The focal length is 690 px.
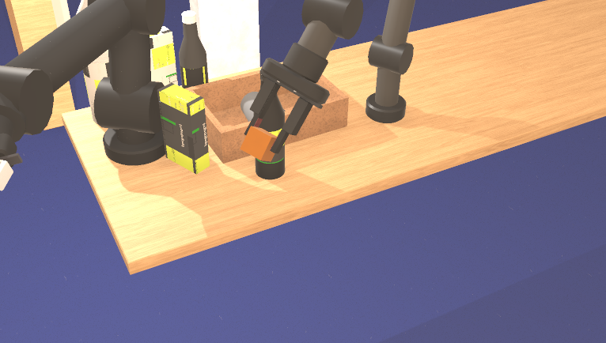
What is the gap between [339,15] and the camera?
3.486ft

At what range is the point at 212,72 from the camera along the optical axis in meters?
2.85

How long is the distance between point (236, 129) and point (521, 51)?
2.888 ft

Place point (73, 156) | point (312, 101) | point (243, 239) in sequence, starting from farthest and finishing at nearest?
point (73, 156) → point (243, 239) → point (312, 101)

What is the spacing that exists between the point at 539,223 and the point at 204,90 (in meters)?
1.51

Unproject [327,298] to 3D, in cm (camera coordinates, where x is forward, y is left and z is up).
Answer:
(219.9, -8.0, -40.6)

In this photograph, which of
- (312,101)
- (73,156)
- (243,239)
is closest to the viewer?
(312,101)

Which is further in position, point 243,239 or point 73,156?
point 73,156

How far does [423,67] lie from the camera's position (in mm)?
1755

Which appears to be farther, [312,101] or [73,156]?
[73,156]

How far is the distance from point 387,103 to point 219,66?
145.3 cm

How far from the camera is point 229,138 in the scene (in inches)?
54.58

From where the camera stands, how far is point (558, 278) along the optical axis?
2280mm

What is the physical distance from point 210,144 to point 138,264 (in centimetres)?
35.0

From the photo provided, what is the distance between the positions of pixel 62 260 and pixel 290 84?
59.90 inches

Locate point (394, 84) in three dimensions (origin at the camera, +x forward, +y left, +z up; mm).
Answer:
(1503, -200, 190)

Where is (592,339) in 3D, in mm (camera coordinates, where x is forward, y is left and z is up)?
(2078, -875, -509)

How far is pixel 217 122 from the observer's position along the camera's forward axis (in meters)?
1.40

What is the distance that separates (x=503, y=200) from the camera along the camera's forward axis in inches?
102.53

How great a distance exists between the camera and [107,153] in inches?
55.57

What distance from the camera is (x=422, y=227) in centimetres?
247.7

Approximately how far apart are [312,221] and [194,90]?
1086 millimetres
